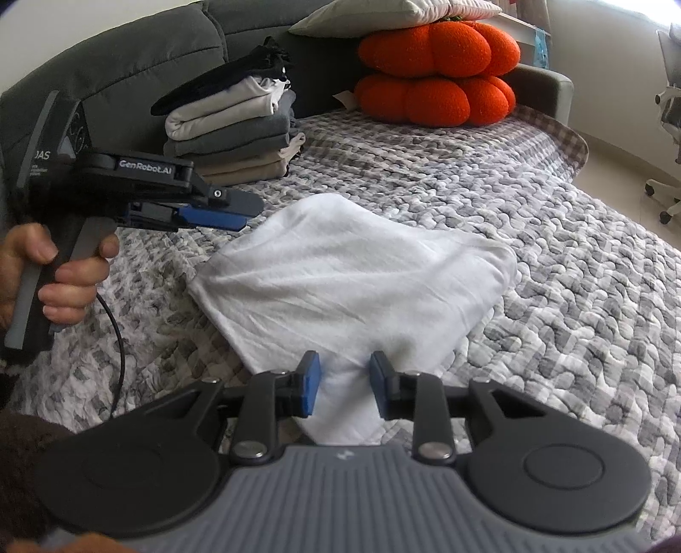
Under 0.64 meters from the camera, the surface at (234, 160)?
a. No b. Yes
b.
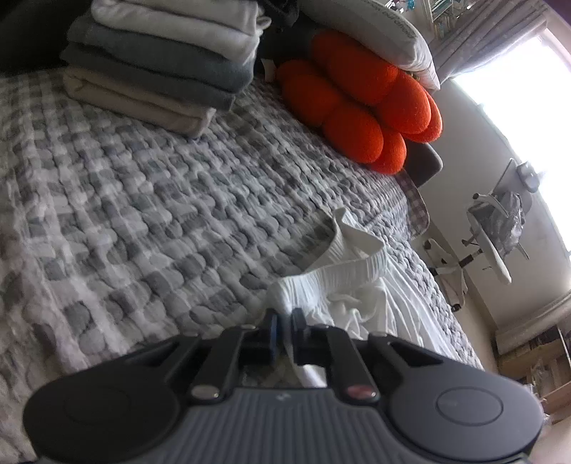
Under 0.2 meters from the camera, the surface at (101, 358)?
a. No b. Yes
b.
